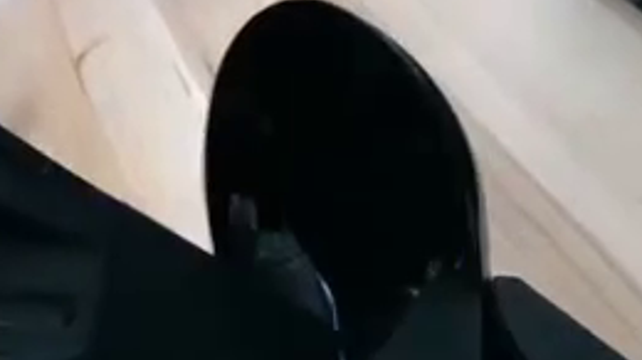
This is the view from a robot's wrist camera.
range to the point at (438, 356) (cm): 7.8
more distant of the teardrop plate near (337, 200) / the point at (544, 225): point at (544, 225)
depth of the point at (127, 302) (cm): 11.4
